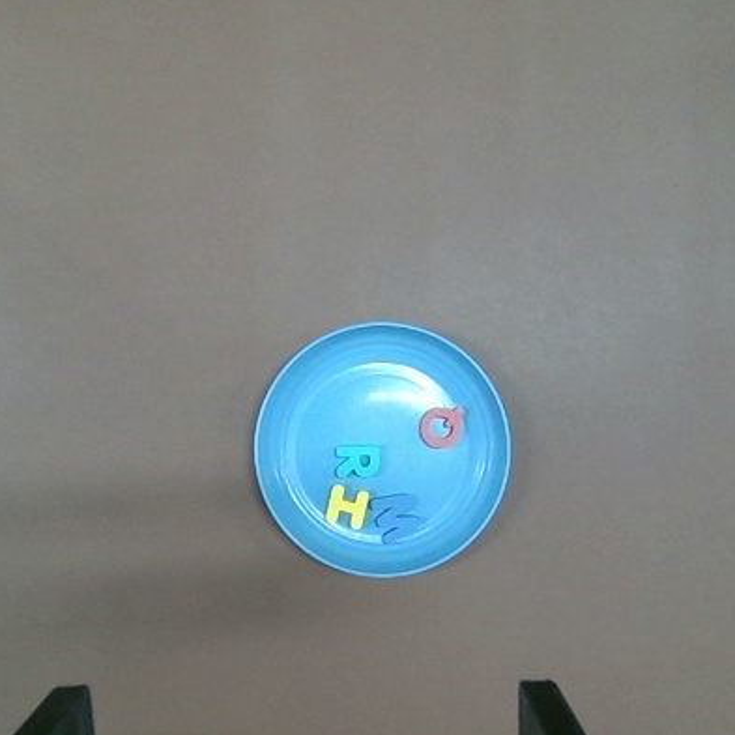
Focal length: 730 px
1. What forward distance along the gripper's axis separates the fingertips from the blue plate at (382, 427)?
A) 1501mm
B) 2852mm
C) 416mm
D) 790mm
C
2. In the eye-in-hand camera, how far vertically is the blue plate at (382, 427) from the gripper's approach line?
13mm up.
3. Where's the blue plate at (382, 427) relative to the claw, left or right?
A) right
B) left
A
